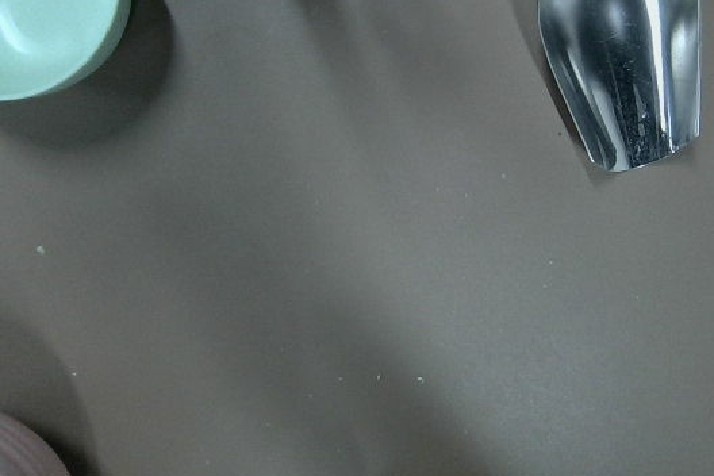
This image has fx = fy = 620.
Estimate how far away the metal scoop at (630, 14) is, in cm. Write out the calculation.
True size: about 9.5 cm
Endpoints: (538, 14), (699, 14)
Size in pixels = 699 - 538 = 161 px
Depth = focal length * true size / size in pixels = 620 * 9.5 / 161 = 36.6 cm
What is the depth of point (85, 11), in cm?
38.5
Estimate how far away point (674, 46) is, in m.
0.372
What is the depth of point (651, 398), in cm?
40.7
